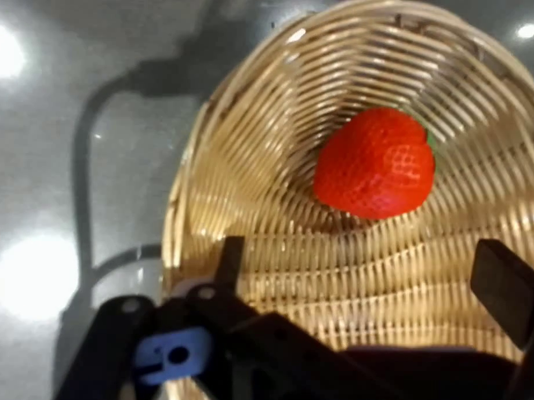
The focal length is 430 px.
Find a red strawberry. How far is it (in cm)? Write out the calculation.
Location: (374, 171)
Endpoints: (360, 217), (395, 109)
Apparent size = √((395 - 360)² + (217 - 109)²) = 114 px
Actual size ≈ 4.4 cm
Distance from the camera = focal length × actual size / apparent size = 430 × 4.4 / 114 = 16.6 cm
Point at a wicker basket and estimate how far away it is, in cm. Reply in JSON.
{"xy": [364, 279], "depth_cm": 20.4}
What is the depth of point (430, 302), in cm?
20.8
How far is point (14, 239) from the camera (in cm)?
17.0
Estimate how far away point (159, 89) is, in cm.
18.1
